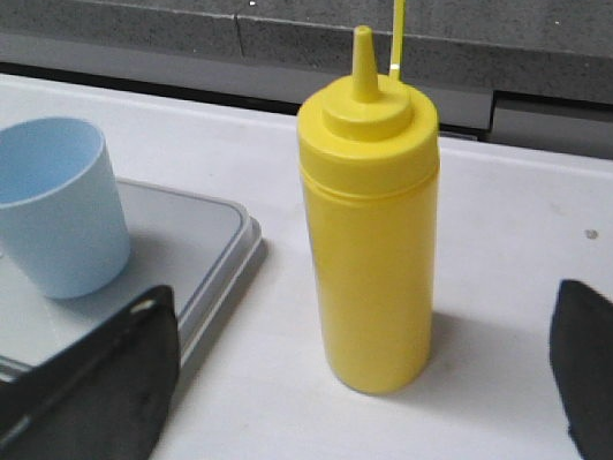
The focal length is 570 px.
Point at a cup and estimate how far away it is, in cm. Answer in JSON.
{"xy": [62, 223], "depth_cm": 28.5}
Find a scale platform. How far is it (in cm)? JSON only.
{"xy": [198, 246], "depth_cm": 35.9}
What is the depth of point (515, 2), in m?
0.49
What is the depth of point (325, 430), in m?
0.30
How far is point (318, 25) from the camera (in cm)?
46.9
